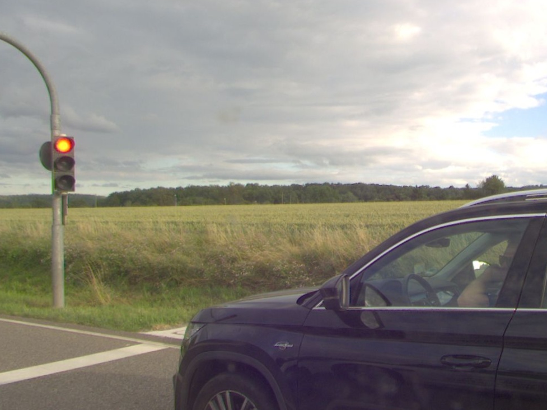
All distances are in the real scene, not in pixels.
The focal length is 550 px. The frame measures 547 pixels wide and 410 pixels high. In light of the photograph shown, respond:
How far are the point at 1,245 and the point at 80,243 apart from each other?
4.75 metres

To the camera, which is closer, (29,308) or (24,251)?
(29,308)

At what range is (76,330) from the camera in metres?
9.01

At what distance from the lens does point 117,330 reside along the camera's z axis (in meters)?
8.84

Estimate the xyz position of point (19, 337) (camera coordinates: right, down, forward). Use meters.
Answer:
(-3.61, 1.86, 8.60)

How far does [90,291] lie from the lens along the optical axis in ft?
51.4

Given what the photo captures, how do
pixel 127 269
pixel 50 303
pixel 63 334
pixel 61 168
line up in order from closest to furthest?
pixel 63 334, pixel 61 168, pixel 50 303, pixel 127 269

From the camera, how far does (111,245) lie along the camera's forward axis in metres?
16.8

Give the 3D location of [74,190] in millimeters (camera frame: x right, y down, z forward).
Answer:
(-4063, -268, 12318)

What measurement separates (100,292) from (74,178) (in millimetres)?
2589

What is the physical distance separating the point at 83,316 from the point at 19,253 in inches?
462

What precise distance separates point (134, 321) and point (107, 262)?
7.03 m

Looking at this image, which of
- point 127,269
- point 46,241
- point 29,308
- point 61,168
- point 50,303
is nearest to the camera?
point 29,308

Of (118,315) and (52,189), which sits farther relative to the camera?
(52,189)

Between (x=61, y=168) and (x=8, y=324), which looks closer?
(x=8, y=324)

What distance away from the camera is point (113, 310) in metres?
10.7

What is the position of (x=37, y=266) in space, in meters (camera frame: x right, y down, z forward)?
(-7.51, 1.96, 19.24)

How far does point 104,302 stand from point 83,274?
434 centimetres

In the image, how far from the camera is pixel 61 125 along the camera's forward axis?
1251 cm

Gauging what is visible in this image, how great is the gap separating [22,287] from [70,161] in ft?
21.4

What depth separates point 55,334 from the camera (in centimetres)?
880

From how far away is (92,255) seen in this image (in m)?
17.3

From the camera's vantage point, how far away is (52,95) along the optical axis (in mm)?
12431
